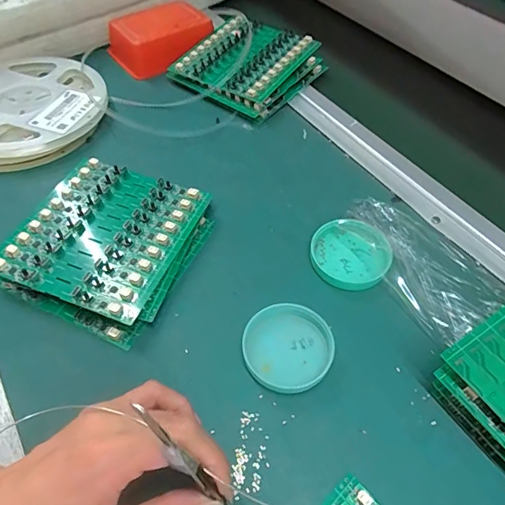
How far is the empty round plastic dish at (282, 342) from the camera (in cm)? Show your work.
Edge pixels: (241, 348), (335, 348)
Actual size ≈ 6.9 cm
Apparent size = 335 - 241 = 94 px
Focal length ≈ 420 px
Depth = focal length * actual size / apparent size = 420 * 6.9 / 94 = 30.8 cm
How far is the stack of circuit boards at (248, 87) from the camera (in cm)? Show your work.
Edge pixels: (166, 75), (326, 67)
Actual size ≈ 19.6 cm
Apparent size = sqrt((326 - 166)^2 + (75 - 67)^2) = 160 px
Depth = focal length * actual size / apparent size = 420 * 19.6 / 160 = 51.5 cm
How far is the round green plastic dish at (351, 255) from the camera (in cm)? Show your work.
Edge pixels: (309, 254), (392, 254)
Actual size ≈ 7.1 cm
Apparent size = 392 - 309 = 83 px
Depth = focal length * actual size / apparent size = 420 * 7.1 / 83 = 35.9 cm
